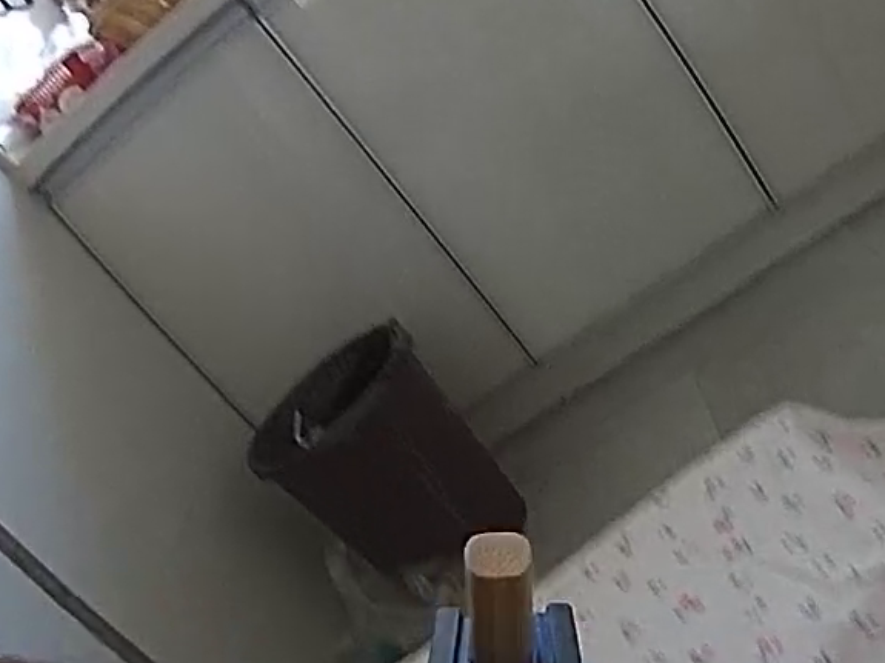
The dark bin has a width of 21.6 centimeters.
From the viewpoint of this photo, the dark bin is 108.6 centimeters away.
